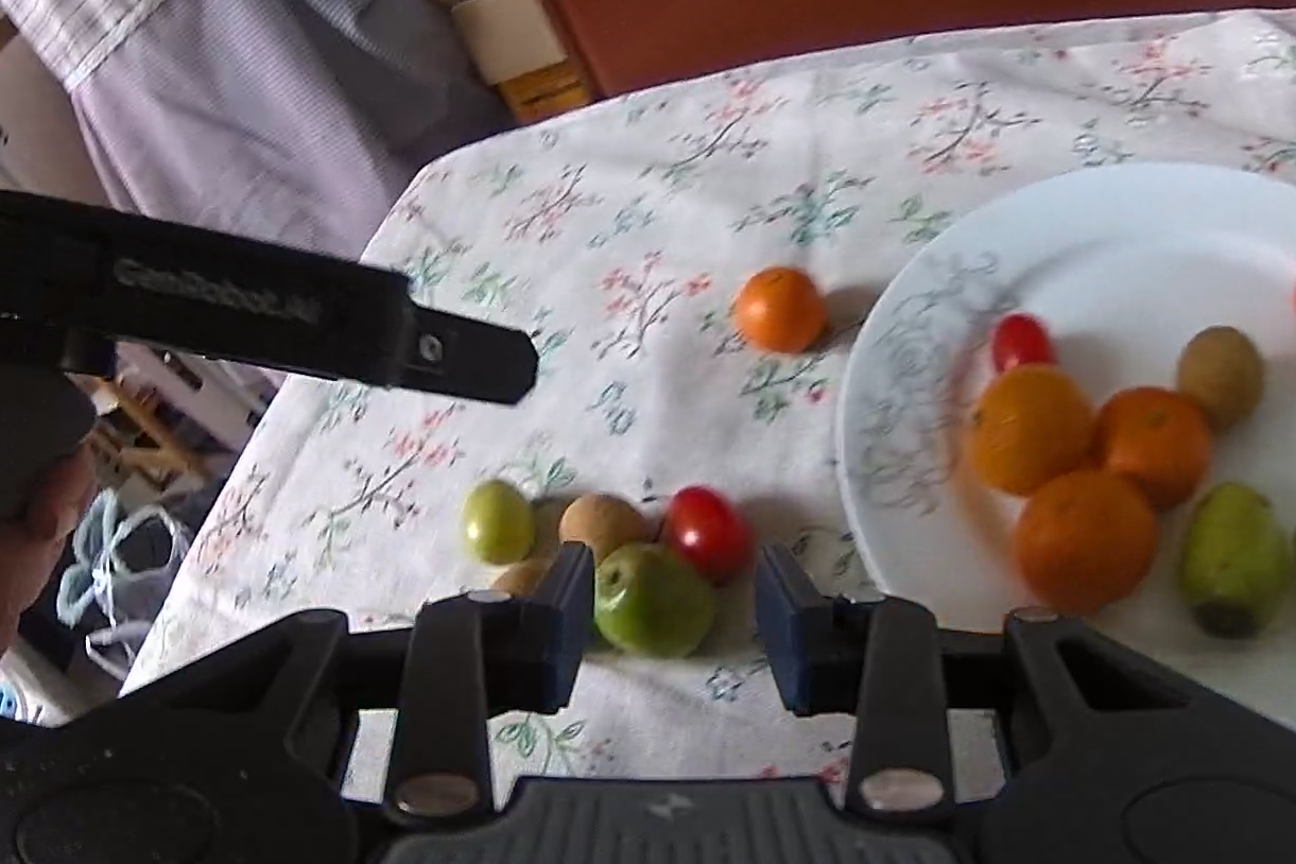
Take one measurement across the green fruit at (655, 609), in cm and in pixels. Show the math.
True span ≈ 2.9 cm
Edges: (654, 657), (657, 543)
Span in pixels = √((657 − 654)² + (657 − 543)²) = 114 px
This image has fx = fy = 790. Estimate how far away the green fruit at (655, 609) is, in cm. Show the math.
Distance from the camera = focal length × true span / span in pixels = 790 × 2.9 / 114 = 20.1 cm
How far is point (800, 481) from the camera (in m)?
0.229
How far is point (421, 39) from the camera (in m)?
0.535
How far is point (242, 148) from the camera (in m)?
0.541
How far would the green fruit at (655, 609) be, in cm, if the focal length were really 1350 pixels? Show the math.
Distance from the camera = focal length × true span / span in pixels = 1350 × 2.9 / 114 = 34.3 cm
